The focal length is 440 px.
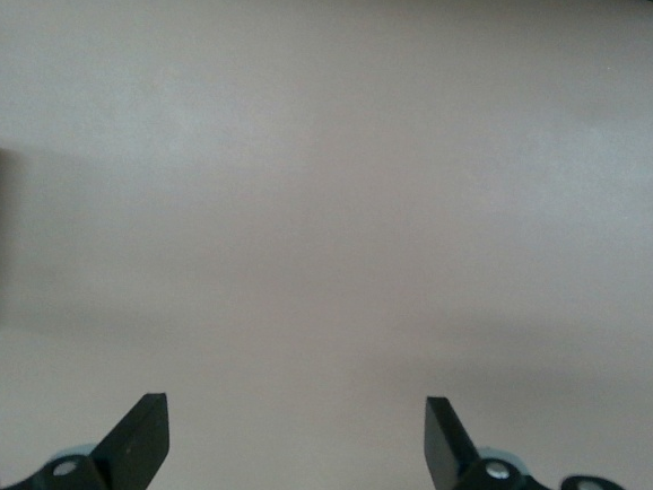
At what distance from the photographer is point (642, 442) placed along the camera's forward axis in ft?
1.873

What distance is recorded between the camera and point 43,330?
0.603 metres

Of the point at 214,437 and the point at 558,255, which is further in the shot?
the point at 214,437

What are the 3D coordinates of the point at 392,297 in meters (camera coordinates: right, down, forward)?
(0.087, 0.069, 0.576)

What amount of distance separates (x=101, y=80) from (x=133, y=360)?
0.376 meters

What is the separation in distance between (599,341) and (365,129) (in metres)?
0.412

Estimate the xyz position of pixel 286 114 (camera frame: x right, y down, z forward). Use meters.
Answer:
(-0.051, -0.168, 0.563)

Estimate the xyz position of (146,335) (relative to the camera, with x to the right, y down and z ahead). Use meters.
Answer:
(-0.246, 0.124, 0.597)

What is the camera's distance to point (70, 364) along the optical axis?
0.605 meters

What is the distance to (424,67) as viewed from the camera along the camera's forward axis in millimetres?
550

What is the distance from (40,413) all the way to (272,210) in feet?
1.443

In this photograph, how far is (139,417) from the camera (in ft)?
0.433

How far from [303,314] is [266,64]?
0.327m

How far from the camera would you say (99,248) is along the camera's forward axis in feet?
1.935

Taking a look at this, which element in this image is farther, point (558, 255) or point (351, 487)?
point (351, 487)

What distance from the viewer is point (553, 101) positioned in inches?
21.47

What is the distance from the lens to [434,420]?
132 millimetres

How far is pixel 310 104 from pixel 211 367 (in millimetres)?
375

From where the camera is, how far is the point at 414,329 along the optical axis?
1.894 feet

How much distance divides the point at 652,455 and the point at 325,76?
2.163 feet

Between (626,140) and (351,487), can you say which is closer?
(626,140)
